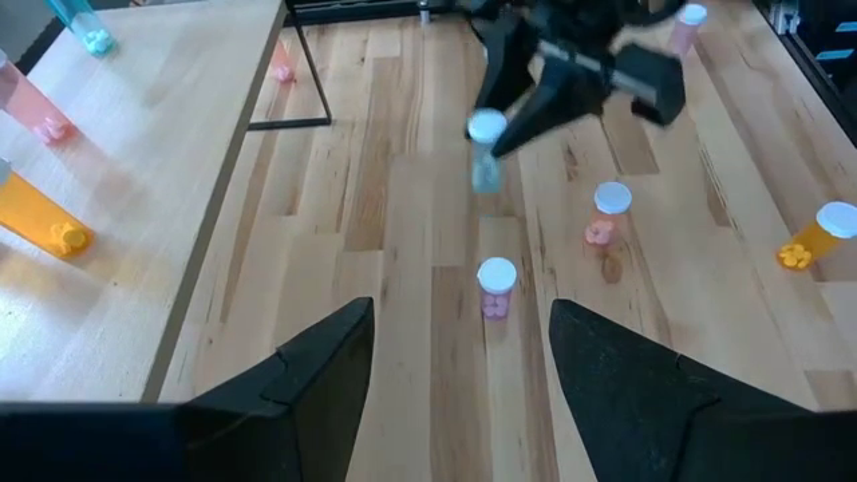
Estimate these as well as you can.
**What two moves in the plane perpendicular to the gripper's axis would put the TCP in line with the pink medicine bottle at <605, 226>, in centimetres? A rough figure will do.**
Right: 13 cm, then down: 5 cm

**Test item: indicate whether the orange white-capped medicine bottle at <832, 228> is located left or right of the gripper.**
Right

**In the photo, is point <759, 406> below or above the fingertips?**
Below

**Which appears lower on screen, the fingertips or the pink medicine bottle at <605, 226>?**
The fingertips

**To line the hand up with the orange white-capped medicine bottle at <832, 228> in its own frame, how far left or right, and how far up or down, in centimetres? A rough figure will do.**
Right: 27 cm, then down: 4 cm

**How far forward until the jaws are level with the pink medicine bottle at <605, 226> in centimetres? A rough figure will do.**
About 25 cm

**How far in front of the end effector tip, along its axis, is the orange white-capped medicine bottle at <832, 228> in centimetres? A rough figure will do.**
About 19 cm

